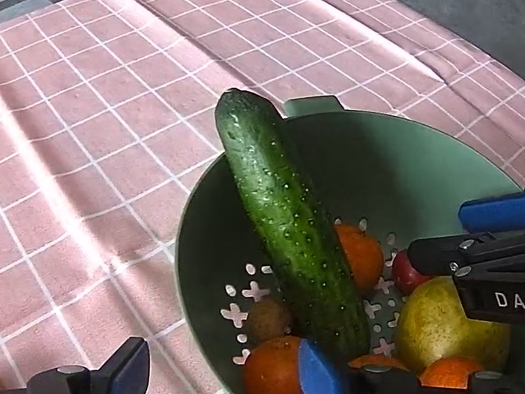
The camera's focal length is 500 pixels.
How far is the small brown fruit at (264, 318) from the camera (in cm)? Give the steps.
Real span ≈ 2.3 cm
Edges: (245, 326), (287, 311)
Span in pixels = √((287 − 245)² + (326 − 311)²) = 45 px
Depth = focal length × real span / span in pixels = 500 × 2.3 / 45 = 25.6 cm
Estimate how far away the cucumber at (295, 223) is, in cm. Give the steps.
Real span ≈ 3.4 cm
Edges: (260, 238), (326, 211)
Span in pixels = √((326 − 260)² + (238 − 211)²) = 71 px
Depth = focal length × real span / span in pixels = 500 × 3.4 / 71 = 23.9 cm
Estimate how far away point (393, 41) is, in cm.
46.7
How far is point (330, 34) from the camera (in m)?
0.47
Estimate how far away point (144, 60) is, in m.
0.43
